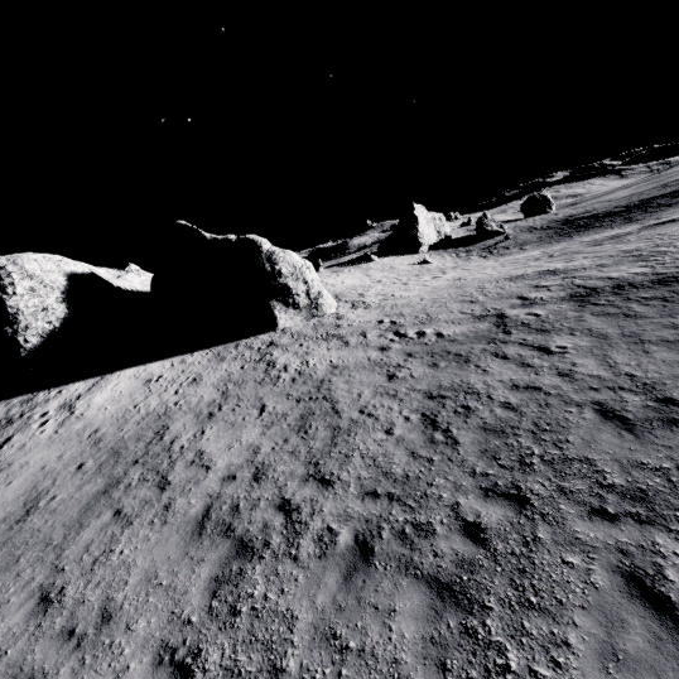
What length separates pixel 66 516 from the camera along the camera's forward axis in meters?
11.0

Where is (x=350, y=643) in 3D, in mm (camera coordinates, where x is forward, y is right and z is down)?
(5676, 160, 4169)

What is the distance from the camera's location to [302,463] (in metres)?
10.4

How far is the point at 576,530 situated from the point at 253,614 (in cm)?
523

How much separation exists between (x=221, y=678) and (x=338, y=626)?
5.65ft

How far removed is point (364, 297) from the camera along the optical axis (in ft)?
97.6

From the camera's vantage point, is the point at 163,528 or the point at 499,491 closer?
the point at 499,491

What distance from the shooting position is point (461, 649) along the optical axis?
16.8 feet

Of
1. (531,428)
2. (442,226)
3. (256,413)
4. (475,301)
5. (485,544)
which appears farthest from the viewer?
(442,226)

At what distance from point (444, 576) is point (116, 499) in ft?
29.7

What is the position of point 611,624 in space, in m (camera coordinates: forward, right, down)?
(4.81, 3.27, 3.41)

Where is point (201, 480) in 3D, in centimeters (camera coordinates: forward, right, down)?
(1097, -363, 371)

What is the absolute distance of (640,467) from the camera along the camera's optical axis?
684 centimetres

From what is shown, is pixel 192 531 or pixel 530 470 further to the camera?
pixel 192 531

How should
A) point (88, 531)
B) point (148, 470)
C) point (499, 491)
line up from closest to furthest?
1. point (499, 491)
2. point (88, 531)
3. point (148, 470)

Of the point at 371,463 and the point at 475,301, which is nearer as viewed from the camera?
the point at 371,463

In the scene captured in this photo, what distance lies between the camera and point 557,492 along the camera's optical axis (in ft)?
22.7

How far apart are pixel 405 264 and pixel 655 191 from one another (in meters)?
34.8

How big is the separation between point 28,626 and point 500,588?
27.7 ft

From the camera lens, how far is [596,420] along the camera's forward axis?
8.37 meters

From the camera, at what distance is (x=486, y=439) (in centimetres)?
898

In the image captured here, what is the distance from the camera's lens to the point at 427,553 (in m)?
6.64

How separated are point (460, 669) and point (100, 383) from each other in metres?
20.8
